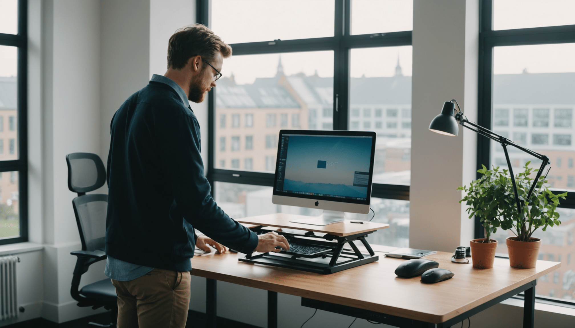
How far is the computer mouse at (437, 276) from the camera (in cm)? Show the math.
Edges: (421, 275), (453, 275)
Real size ~ 11.8 cm
Apparent size = 453 - 421 = 32 px
Focal length ~ 510 px
Distance = focal length * real size / apparent size = 510 * 11.8 / 32 = 188.1 cm
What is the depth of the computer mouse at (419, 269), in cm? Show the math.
Edges: (395, 273), (437, 262)
Real size ~ 16.7 cm
Apparent size = sqrt((437 - 395)**2 + (273 - 262)**2) = 43 px
Distance = focal length * real size / apparent size = 510 * 16.7 / 43 = 198.1 cm
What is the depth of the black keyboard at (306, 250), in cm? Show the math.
Edges: (289, 245), (331, 250)
Real size ~ 17.9 cm
Apparent size = sqrt((331 - 289)**2 + (250 - 245)**2) = 42 px
Distance = focal length * real size / apparent size = 510 * 17.9 / 42 = 217.4 cm
